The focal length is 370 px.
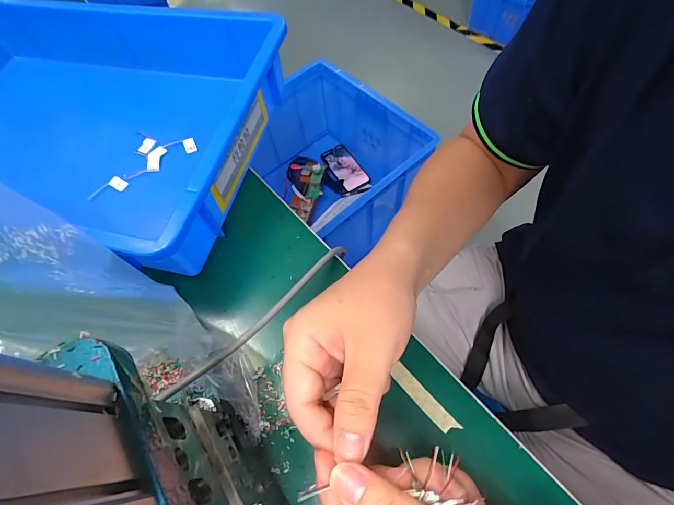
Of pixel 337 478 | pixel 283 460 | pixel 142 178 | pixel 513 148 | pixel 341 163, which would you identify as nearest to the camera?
pixel 337 478

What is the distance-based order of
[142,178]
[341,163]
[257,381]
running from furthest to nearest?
1. [341,163]
2. [142,178]
3. [257,381]

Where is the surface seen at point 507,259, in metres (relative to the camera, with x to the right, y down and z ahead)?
(0.228, 0.009, 0.494)

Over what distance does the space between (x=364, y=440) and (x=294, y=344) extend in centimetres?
6.4

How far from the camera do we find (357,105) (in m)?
0.880

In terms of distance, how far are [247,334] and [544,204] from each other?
30.3cm

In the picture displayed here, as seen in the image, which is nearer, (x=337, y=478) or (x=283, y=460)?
(x=337, y=478)

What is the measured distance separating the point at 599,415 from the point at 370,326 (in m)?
0.301

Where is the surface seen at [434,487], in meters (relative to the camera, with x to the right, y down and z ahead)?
(0.052, 0.125, 0.197)

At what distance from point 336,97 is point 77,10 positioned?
628 mm

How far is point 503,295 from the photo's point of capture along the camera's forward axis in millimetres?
486

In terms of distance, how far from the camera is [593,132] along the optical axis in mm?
256

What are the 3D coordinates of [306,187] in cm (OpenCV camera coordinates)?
(-8.0, -17.4, 98.7)

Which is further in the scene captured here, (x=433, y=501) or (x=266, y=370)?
(x=266, y=370)

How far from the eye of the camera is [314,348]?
21.4 cm

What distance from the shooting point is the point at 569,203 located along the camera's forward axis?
306 mm

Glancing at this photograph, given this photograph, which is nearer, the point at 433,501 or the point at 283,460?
the point at 433,501

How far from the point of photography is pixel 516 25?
1.233 metres

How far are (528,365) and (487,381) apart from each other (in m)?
0.102

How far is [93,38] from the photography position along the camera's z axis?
434 millimetres

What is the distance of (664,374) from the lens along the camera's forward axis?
26.9 cm

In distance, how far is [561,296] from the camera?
0.355 metres

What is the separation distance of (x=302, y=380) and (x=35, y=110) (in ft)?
1.819
